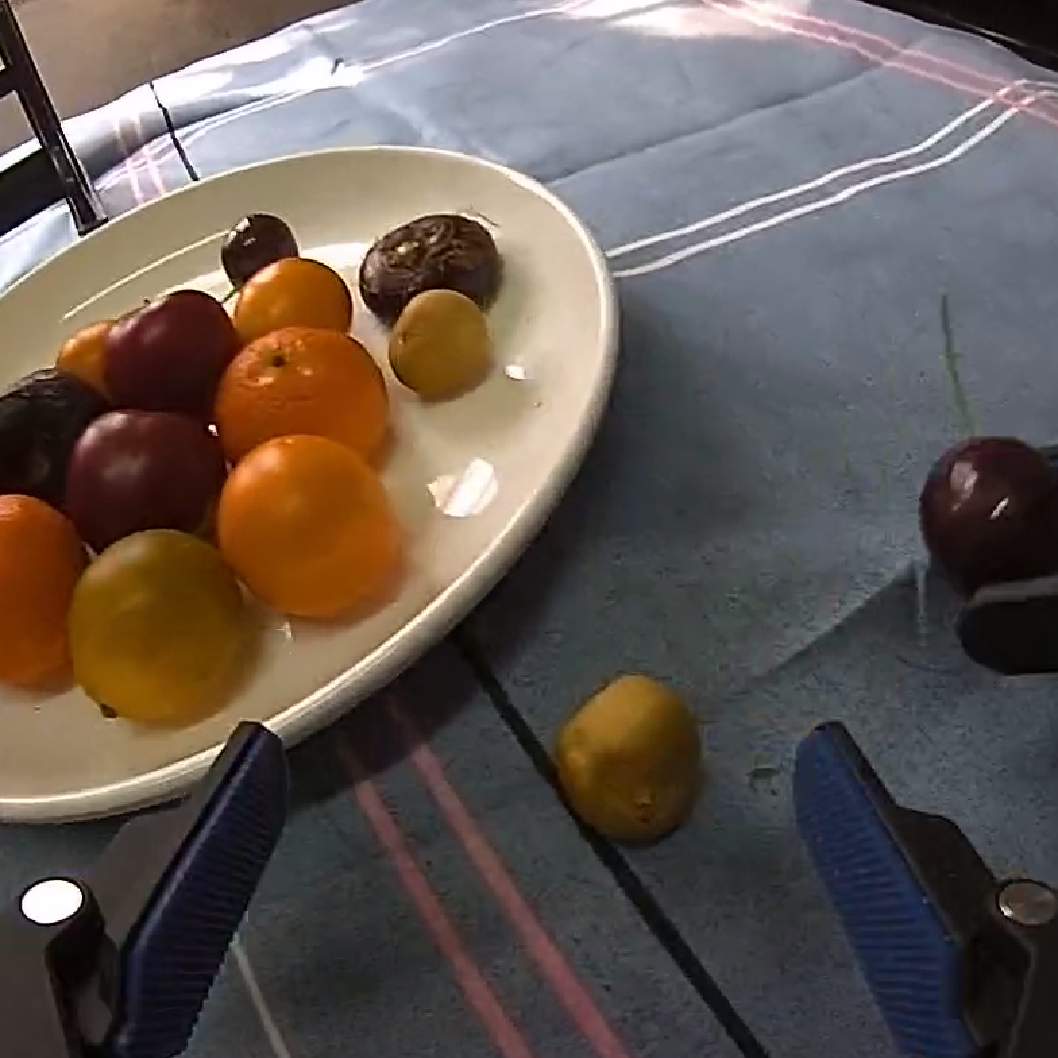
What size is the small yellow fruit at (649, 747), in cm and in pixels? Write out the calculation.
Real size ≈ 2.7 cm
Edges: (579, 818), (689, 707)
Size in the image = √((689 - 579)² + (818 - 707)²) = 156 px
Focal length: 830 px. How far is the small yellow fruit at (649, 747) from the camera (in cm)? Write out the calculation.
Distance from the camera = focal length × real size / size in the image = 830 × 2.7 / 156 = 14.4 cm
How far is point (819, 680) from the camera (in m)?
0.157
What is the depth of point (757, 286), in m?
0.244
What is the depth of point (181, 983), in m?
0.072
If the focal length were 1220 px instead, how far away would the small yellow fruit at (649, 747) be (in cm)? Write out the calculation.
Distance from the camera = focal length × real size / size in the image = 1220 × 2.7 / 156 = 21.1 cm
